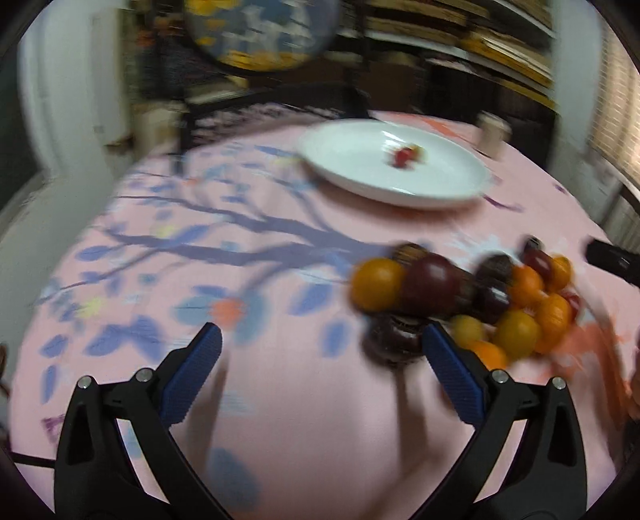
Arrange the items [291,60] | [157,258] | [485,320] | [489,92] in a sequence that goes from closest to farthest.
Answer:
[485,320] < [157,258] < [291,60] < [489,92]

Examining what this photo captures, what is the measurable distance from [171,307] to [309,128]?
0.413 meters

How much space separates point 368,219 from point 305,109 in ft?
1.069

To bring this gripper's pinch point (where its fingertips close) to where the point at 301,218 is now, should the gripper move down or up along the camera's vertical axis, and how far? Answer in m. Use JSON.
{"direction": "up", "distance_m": 0.068}

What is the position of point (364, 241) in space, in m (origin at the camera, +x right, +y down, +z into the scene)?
(0.039, -0.010, 0.211)

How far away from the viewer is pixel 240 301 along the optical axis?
16.8cm

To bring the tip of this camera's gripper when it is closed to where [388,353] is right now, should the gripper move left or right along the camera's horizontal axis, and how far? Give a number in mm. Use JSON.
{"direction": "right", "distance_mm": 38}

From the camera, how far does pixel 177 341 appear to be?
142 mm

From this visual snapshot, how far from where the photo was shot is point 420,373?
129mm

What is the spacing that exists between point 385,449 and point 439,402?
4.3cm

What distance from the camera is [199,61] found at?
272mm

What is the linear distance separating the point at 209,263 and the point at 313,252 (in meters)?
0.089

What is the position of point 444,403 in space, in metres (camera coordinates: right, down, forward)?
(0.075, 0.090, 0.113)

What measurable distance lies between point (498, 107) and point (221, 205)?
92.08 inches

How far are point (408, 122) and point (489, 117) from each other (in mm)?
206

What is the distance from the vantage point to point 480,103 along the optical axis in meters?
1.620

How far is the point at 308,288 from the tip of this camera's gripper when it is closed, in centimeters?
4.6

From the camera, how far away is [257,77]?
0.338 metres

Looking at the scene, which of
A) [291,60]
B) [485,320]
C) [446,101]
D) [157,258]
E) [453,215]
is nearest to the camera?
[485,320]

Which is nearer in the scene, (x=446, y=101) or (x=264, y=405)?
(x=264, y=405)

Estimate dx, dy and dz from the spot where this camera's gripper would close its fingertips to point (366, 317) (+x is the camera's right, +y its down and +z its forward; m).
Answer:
(0.031, 0.008, 0.029)

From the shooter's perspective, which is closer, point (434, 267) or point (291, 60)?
point (434, 267)

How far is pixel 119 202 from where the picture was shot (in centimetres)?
27.0

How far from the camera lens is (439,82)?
7.323 feet

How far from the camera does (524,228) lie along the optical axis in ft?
0.758

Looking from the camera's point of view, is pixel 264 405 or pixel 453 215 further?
pixel 453 215

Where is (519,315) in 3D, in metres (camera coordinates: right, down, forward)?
(0.132, 0.041, 0.119)
